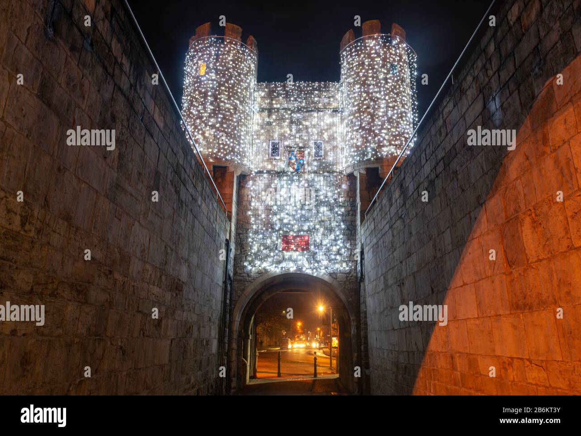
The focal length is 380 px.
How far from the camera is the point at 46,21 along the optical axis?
268 centimetres

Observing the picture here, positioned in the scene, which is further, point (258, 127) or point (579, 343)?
point (258, 127)

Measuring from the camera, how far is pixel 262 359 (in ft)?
84.1

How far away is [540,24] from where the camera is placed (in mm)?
2959

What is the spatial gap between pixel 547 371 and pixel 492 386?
0.86m

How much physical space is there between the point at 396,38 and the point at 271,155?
5.81m

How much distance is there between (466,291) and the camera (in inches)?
163

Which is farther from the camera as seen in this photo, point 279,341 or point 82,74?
point 279,341

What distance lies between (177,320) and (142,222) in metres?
1.96

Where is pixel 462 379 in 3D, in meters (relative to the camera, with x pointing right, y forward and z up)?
(1.86, 4.11, -1.74)

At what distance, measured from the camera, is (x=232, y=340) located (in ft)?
37.7

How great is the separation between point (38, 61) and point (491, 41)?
3.91 m

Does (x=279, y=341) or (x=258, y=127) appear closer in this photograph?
(x=258, y=127)

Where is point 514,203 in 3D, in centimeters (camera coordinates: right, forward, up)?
(192, 326, 13)

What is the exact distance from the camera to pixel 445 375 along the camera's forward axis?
4555 mm

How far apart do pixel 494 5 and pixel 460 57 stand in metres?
0.70

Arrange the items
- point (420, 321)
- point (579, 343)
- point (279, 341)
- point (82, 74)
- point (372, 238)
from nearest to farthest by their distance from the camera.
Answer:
point (579, 343), point (82, 74), point (420, 321), point (372, 238), point (279, 341)

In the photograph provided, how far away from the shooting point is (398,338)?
6.70 metres

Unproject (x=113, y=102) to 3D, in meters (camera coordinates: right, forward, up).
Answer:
(-1.74, 3.74, 1.13)

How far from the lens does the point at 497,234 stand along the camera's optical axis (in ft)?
11.5

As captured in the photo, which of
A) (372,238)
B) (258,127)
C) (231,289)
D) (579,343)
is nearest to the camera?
(579,343)

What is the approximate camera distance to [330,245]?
12.3 m
